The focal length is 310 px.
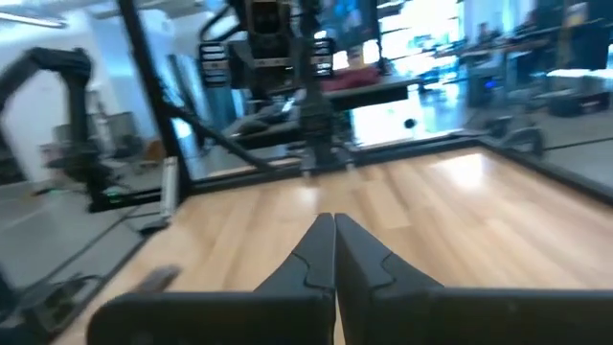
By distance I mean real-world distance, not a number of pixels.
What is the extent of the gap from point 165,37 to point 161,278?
5153mm

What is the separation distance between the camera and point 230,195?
29.22 inches

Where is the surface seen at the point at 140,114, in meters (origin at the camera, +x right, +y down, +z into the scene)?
(-2.550, -0.938, 4.827)

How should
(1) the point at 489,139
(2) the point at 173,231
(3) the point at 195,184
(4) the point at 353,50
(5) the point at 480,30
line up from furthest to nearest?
(5) the point at 480,30 > (4) the point at 353,50 > (3) the point at 195,184 > (1) the point at 489,139 > (2) the point at 173,231

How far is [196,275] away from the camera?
449 mm

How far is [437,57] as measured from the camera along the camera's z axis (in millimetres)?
4309

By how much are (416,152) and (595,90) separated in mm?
4052

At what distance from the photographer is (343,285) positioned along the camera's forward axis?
0.09 m

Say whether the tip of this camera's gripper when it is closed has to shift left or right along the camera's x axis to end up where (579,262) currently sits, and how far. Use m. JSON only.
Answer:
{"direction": "right", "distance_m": 0.287}

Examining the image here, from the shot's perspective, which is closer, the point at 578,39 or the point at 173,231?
the point at 173,231

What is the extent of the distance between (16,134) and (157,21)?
100.78 inches

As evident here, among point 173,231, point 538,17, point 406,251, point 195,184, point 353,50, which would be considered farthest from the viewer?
point 538,17

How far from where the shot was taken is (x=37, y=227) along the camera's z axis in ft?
10.66

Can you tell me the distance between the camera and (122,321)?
35 mm

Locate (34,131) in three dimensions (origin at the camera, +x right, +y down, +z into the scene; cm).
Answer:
(-384.2, -61.4, 440.4)

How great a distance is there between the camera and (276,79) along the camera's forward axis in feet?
1.38

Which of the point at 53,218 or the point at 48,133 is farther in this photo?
the point at 48,133

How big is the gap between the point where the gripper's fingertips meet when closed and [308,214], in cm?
46.0

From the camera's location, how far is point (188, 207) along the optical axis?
720 mm

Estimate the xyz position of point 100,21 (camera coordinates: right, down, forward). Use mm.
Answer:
(-2919, -2193, 4414)

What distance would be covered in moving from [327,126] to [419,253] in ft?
1.33

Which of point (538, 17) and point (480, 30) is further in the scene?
point (480, 30)

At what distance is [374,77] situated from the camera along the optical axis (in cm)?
114.7

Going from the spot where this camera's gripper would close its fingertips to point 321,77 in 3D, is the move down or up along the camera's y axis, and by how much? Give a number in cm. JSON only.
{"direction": "up", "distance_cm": 15.4}

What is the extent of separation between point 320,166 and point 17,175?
18.517 ft

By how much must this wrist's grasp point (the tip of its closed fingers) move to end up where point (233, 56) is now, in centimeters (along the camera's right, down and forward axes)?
(-9.8, -16.4, 27.3)

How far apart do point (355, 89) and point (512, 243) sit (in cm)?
80.0
